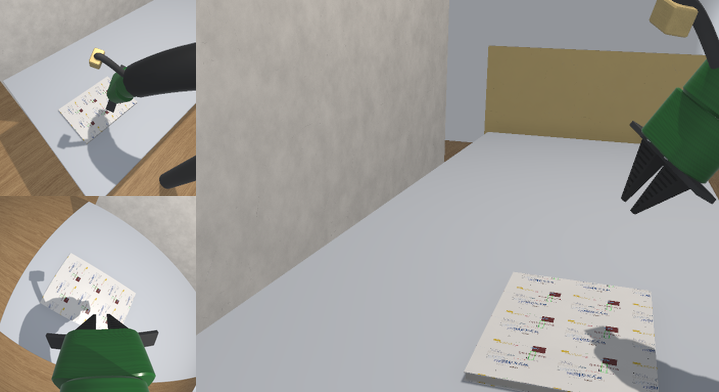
Input: Okay, point (x=144, y=321) versus point (x=104, y=324): which one's closer to the camera?
Output: Closer: point (x=104, y=324)
Input: Okay, point (x=168, y=202) versus point (x=13, y=313): which one's closer to the camera?
Output: Closer: point (x=13, y=313)
Input: Okay, point (x=41, y=383) versus the book near (x=87, y=294): which one's closer to the camera?
Output: Closer: the book near (x=87, y=294)
Input: Okay, point (x=51, y=296) versus point (x=2, y=355): which one's closer to the camera?
Output: Closer: point (x=51, y=296)
Input: Tell me how far it is between the book near (x=87, y=294) and point (x=13, y=313). Give it in millimetres.
Output: The distance is about 231 mm.
